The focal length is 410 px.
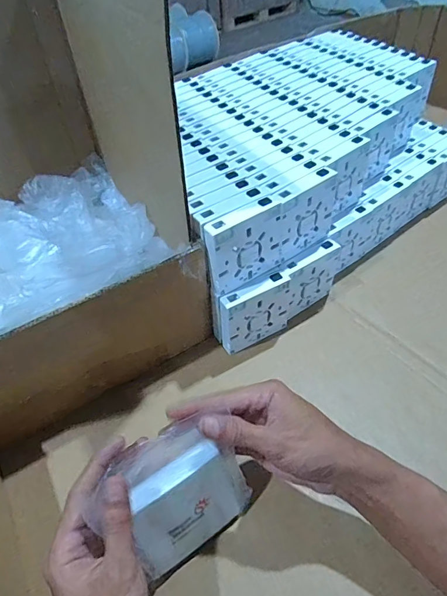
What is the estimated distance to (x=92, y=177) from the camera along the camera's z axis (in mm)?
613

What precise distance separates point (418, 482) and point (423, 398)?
162 millimetres

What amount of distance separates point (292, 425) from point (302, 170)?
288mm

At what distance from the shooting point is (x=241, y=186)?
45.1 cm

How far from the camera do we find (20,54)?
0.491 meters

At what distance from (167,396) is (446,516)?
0.926 feet

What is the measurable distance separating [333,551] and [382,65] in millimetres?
681

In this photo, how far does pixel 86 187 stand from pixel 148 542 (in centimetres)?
48.6

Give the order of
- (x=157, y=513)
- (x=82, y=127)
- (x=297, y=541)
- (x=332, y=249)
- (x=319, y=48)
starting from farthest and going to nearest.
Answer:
1. (x=319, y=48)
2. (x=82, y=127)
3. (x=332, y=249)
4. (x=297, y=541)
5. (x=157, y=513)

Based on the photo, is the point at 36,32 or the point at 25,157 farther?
the point at 25,157

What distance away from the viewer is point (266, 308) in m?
0.487

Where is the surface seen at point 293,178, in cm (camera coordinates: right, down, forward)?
(7.8, -13.3, 45.9)

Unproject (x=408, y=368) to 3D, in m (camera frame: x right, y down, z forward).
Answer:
(0.217, 0.083, 0.486)

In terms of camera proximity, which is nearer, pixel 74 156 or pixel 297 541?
pixel 297 541

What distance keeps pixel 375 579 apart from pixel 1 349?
0.371 meters

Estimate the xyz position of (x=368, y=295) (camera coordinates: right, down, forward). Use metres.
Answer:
(0.200, -0.004, 0.568)

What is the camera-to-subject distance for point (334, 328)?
532 millimetres

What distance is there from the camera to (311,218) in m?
0.481

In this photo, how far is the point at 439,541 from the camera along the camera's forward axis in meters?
0.299

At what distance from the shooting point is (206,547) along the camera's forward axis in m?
0.365

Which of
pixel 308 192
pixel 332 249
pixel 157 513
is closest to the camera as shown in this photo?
pixel 157 513

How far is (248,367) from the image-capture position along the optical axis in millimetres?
501

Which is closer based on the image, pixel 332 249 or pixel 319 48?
pixel 332 249
